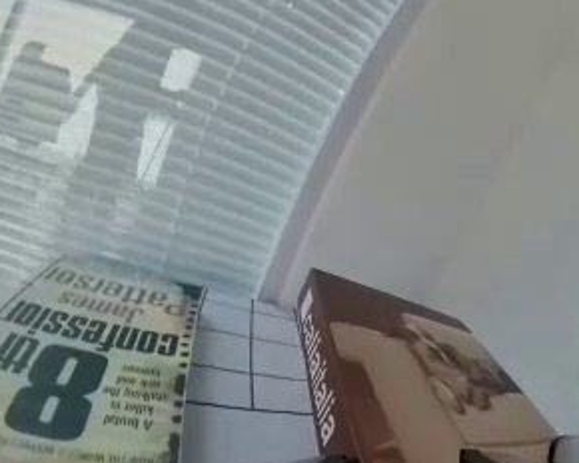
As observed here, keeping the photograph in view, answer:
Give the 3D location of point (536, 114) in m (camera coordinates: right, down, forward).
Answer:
(0.404, -0.237, 0.418)

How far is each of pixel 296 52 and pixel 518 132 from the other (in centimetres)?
38.5

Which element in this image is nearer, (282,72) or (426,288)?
(282,72)

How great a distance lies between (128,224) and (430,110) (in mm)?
462

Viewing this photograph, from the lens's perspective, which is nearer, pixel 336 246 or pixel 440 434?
pixel 440 434

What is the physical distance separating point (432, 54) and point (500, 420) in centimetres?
47.5

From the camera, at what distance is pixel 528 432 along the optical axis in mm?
91

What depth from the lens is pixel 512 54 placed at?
0.400m

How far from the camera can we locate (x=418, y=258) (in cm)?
48.5

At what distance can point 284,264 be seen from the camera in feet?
1.513

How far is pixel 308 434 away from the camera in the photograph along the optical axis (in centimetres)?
24.0

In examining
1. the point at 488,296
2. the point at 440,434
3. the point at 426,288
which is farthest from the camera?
the point at 426,288

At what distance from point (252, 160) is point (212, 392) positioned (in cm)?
30.9

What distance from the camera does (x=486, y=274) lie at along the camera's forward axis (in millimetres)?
406

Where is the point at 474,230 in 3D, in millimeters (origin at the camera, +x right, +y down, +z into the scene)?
(316, -15, 467)

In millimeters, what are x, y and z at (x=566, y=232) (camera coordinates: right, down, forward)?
(360, -22, 298)

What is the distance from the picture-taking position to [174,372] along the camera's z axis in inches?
9.09

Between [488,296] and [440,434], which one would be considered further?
[488,296]

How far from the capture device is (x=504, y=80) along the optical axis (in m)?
0.413

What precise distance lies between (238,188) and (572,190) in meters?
0.478

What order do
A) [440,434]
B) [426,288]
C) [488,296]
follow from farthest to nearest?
[426,288]
[488,296]
[440,434]

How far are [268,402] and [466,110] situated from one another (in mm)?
492

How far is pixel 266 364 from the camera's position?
32.4 cm
